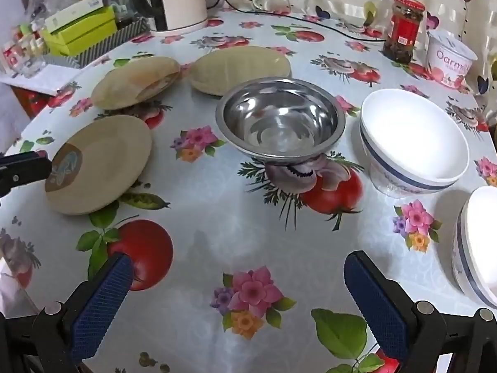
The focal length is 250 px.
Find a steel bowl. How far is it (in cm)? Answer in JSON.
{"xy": [284, 121], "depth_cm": 28.6}
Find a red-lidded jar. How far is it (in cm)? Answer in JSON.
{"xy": [408, 11], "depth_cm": 30.0}
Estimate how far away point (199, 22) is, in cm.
50.6
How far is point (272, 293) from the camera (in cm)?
17.7
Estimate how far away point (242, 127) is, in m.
0.28
